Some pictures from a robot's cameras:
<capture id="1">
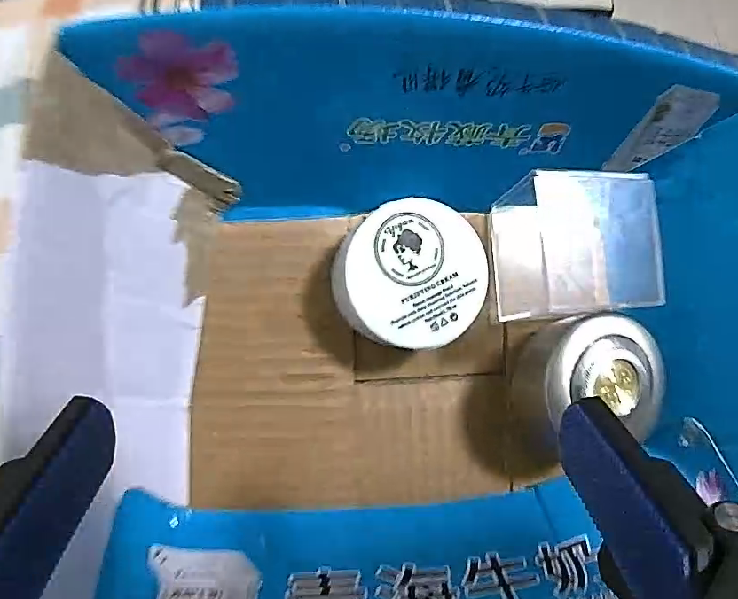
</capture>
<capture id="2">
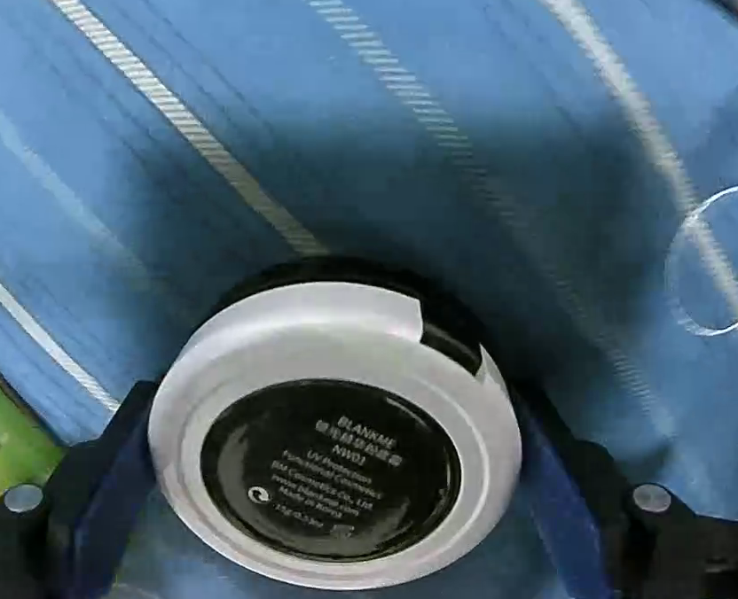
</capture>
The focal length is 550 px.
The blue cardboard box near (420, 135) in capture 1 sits 25.2 centimetres from the camera.
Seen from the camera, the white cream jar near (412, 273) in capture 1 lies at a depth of 24.9 centimetres.
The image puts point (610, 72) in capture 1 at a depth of 21.9 centimetres.
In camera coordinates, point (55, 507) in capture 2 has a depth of 6.8 centimetres.
